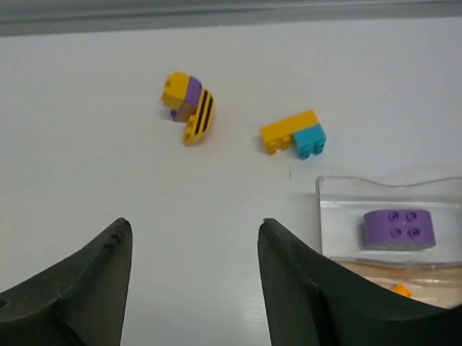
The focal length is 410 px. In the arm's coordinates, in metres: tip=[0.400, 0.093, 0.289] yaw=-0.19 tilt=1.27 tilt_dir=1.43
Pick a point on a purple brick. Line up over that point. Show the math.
Purple brick: at (390, 229)
Where the gripper would land: (246, 307)
Error right in the image ~ 0.141 m
Error up in the image ~ 0.062 m
Image right, in the arm's axes = (cos(yaw), sin(yaw)) = (cos(-0.19), sin(-0.19)) = (0.982, -0.189)
Image up, in the arm's axes = (-sin(yaw), cos(yaw)) = (0.189, 0.982)
Move = error right * image right + error up * image up = 0.141 * (0.982, -0.189) + 0.062 * (0.189, 0.982) = (0.150, 0.034) m
New position = tip + move = (0.400, 0.093) + (0.150, 0.034) = (0.550, 0.127) m
Length of the move = sqrt(0.150**2 + 0.034**2) = 0.154 m
Lined up before moving (within 0.02 m)? 0.154 >= 0.02, so no
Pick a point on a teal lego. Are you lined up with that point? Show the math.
Teal lego: at (307, 141)
Where the gripper would land: (246, 307)
Error right in the image ~ 0.076 m
Error up in the image ~ 0.165 m
Image right, in the arm's axes = (cos(yaw), sin(yaw)) = (cos(-0.19), sin(-0.19)) = (0.982, -0.189)
Image up, in the arm's axes = (-sin(yaw), cos(yaw)) = (0.189, 0.982)
Move = error right * image right + error up * image up = 0.076 * (0.982, -0.189) + 0.165 * (0.189, 0.982) = (0.106, 0.148) m
New position = tip + move = (0.400, 0.093) + (0.106, 0.148) = (0.506, 0.241) m
Length of the move = sqrt(0.106**2 + 0.148**2) = 0.182 m
Lined up (within 0.02 m)? 0.182 >= 0.02, so no
